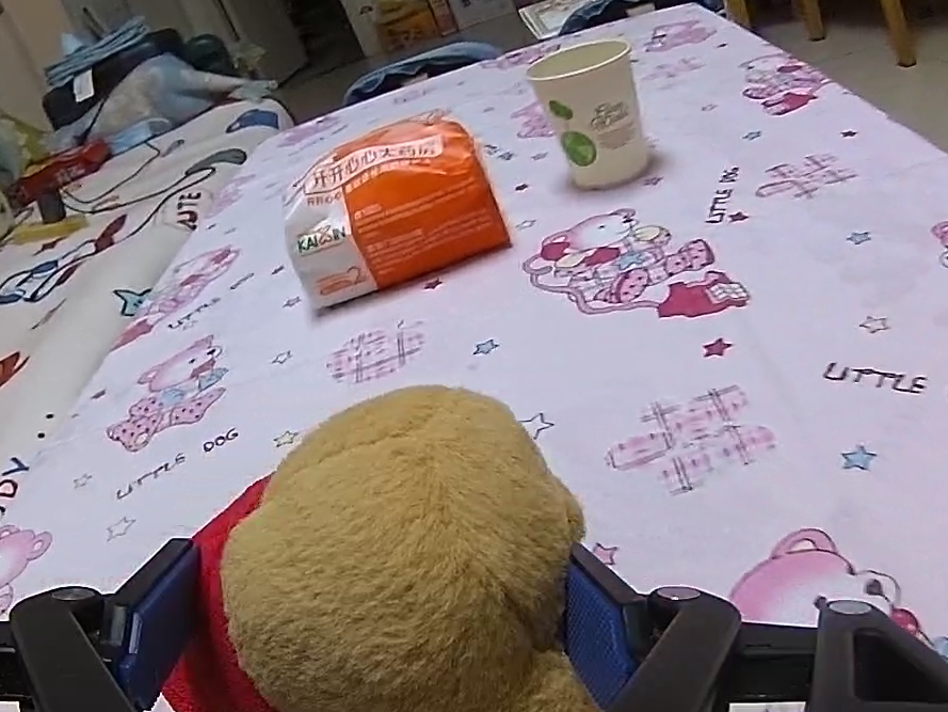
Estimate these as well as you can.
If the image is turned a quarter turn clockwise, does the orange-and-white packet located at <401, 212> end up lower or higher than the paper cup located at <593, 127>?
higher
Would a left-to-right scan of this photo reach the orange-and-white packet located at <401, 212> before the paper cup located at <593, 127>?
yes
